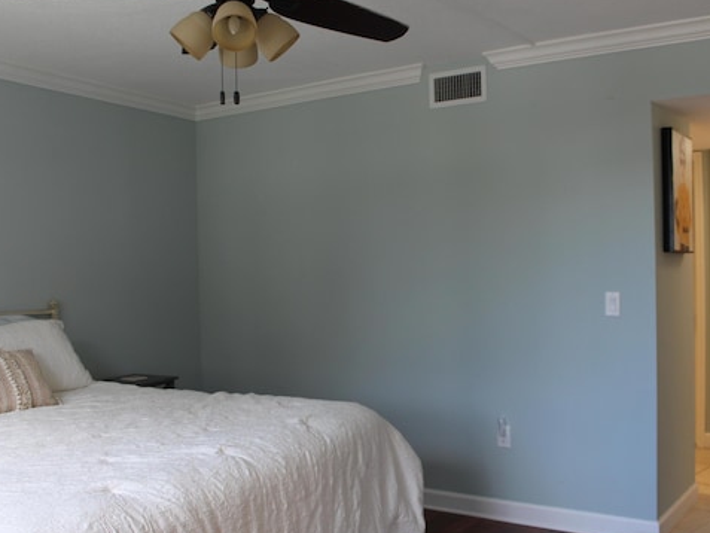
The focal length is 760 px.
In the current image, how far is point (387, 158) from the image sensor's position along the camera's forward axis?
14.0ft

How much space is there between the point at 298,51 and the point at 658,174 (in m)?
1.85

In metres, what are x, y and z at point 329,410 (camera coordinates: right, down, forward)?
(-0.10, 0.56, 2.94)

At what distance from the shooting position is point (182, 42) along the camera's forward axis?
224 cm

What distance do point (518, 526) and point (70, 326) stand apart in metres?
2.64

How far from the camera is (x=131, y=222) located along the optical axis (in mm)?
4632

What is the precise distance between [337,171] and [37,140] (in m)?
1.63

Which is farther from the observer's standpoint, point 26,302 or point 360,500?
point 26,302

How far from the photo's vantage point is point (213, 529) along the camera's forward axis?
2.10 m

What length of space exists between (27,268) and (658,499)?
3.38 m

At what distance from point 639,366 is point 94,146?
3.19 meters

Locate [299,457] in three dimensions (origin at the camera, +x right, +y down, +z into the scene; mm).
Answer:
(-182, 634, 2505)

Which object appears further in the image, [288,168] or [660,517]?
[288,168]

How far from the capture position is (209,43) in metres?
2.26

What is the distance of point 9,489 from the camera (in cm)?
203

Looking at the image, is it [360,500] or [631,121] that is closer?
[360,500]

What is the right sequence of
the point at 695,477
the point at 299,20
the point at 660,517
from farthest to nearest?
the point at 695,477 → the point at 660,517 → the point at 299,20

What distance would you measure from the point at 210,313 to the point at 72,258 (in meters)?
1.05

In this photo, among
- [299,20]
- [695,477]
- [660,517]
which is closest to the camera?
[299,20]

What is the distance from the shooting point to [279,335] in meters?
4.74

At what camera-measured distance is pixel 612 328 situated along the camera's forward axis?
3.59 m

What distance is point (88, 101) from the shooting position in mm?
4368

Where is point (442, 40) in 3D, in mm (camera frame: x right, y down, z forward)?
(421, -1079, 3613)
